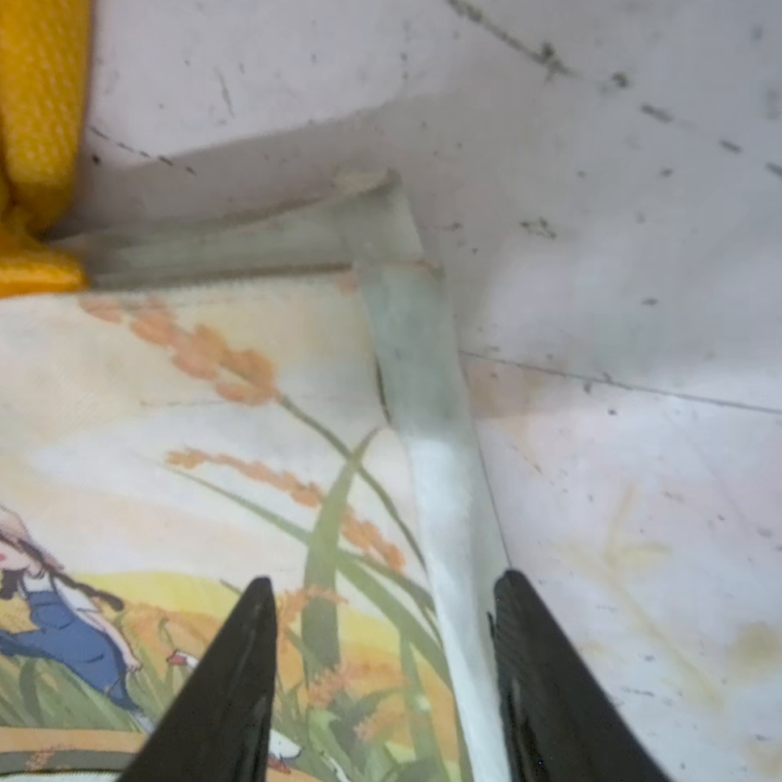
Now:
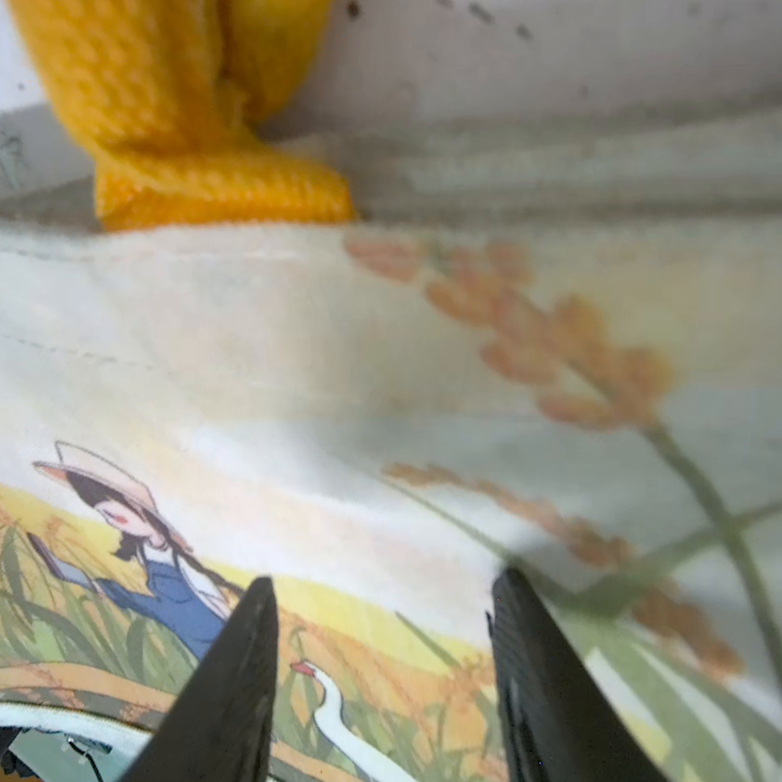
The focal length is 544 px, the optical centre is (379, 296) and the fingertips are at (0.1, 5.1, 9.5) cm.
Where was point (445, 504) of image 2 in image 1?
[213, 479]
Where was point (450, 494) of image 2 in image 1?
[211, 471]
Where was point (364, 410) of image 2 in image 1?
[131, 413]
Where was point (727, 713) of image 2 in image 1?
[411, 594]
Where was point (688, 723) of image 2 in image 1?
[398, 609]
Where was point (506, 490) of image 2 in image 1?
[238, 459]
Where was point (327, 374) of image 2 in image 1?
[101, 391]
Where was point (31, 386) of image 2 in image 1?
out of view
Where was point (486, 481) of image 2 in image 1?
[224, 455]
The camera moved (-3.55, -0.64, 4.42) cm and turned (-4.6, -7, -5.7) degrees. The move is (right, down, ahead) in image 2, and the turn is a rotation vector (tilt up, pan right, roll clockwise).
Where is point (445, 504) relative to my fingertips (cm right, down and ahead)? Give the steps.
Same point in image 1: (213, 479)
Lens distortion: small
Without the rotation = (213, 479) rotated by (4.6, 7, 5.7) degrees = (272, 414)
Parallax in x = 272 − 445 = -173 px
Pixels from centre = 272 − 379 = -107 px
Depth = (focal length × move right − pixels from centre × move ahead) ÷ parallax = (544 × (-3.55) − (-107) × 4.42) ÷ (-173) = (-1931.2 − (-472.94)) ÷ (-173) = -1458.26 ÷ (-173) = 8.4 cm
Right of the camera ≈ 1.0 cm
Down from the camera ≈ 3.0 cm
From the fingertips = (right, down, depth) − fingertips = (1.0, 3.0, 8.4) − (0.1, 5.1, 9.5) = (0.9, -2.1, -1.1) cm
Would the fingertips close on that exact spot? no
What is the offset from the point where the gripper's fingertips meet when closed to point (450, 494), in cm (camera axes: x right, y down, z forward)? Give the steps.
Same point in image 1: (211, 471)
Lens distortion: small
Without the rotation = (211, 471) rotated by (4.6, 7, 5.7) degrees = (271, 406)
Parallax in x = 271 − 450 = -179 px
Pixels from centre = 271 − 379 = -108 px
Depth = (focal length × move right − pixels from centre × move ahead) ÷ parallax = (544 × (-3.55) − (-108) × 4.42) ÷ (-179) = (-1931.2 − (-477.36)) ÷ (-179) = -1453.84 ÷ (-179) = 8.1 cm
Right of the camera ≈ 1.0 cm
Down from the camera ≈ 2.8 cm
From the fingertips = (right, down, depth) − fingertips = (1.0, 2.8, 8.1) − (0.1, 5.1, 9.5) = (0.9, -2.3, -1.4) cm
Would the fingertips close on that exact spot? no
